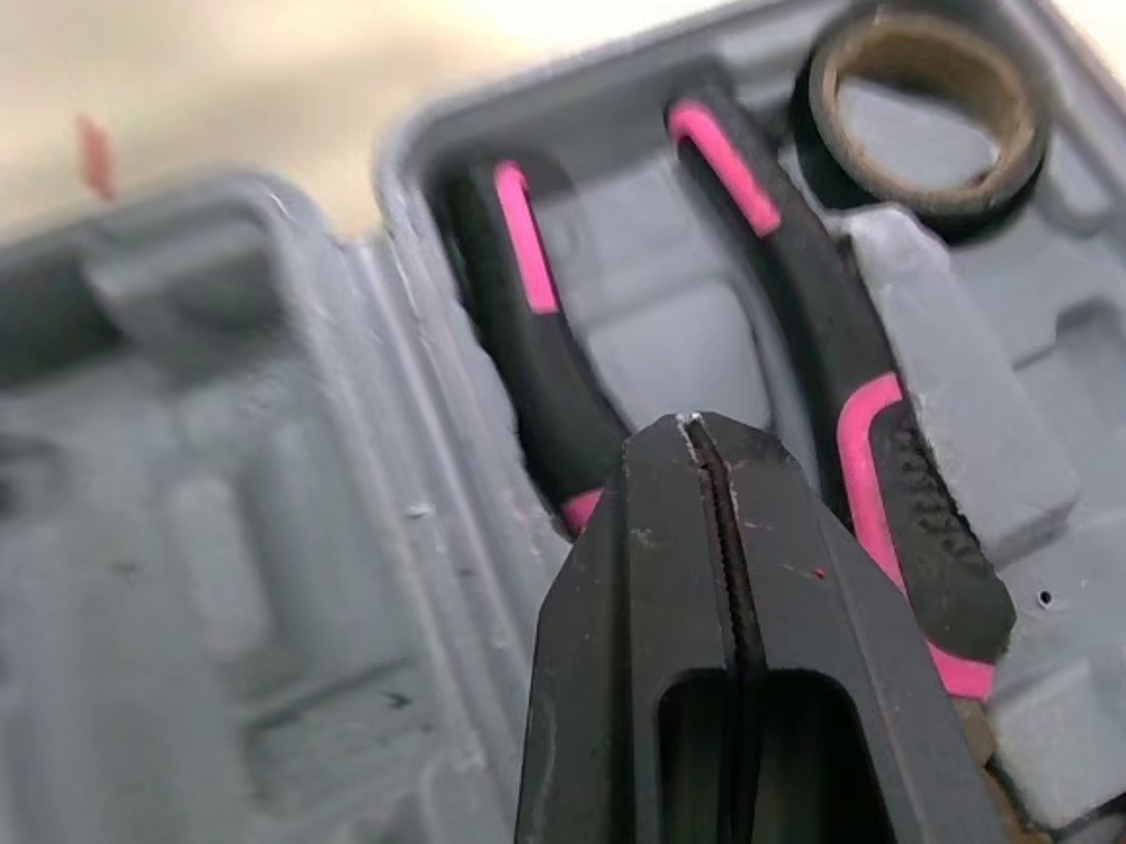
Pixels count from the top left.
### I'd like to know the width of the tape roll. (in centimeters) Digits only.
4.3

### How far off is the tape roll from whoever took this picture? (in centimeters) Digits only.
13.4

